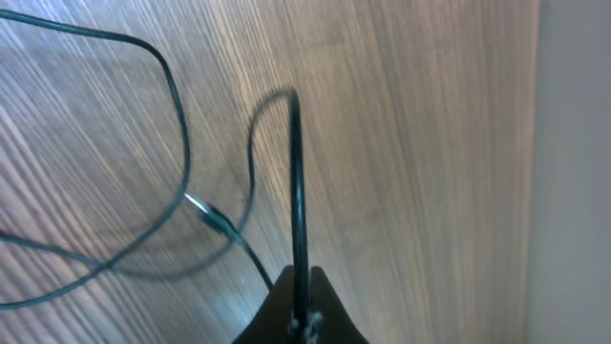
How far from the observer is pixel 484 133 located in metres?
0.37

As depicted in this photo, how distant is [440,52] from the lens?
1.002 feet

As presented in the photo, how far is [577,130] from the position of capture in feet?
1.28

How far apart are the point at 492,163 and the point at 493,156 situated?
1.0cm

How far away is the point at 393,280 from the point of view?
36.0 cm

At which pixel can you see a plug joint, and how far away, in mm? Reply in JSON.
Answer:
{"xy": [212, 217], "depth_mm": 236}

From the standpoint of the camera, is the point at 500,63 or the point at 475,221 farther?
the point at 475,221

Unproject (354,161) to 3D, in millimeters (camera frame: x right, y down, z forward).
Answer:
(45, -11, 288)

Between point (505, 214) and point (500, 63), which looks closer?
point (500, 63)

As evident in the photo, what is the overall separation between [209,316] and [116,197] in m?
0.12

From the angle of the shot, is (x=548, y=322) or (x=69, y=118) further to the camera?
(x=548, y=322)

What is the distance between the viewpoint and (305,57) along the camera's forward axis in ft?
0.79

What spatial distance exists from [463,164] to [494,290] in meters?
0.26

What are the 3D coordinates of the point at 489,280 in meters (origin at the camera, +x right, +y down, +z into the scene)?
(0.283, 0.166, 0.474)

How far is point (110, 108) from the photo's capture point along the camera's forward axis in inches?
7.36

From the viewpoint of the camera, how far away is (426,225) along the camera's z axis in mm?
364

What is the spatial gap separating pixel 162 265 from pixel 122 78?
0.431ft

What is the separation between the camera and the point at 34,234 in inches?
7.27
